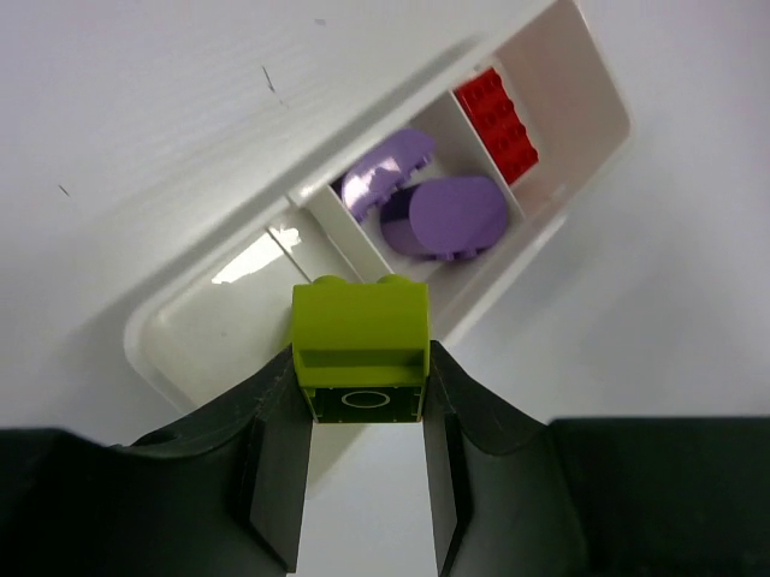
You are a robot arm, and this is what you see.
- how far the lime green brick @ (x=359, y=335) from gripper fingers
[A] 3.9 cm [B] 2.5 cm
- [A] 3.9 cm
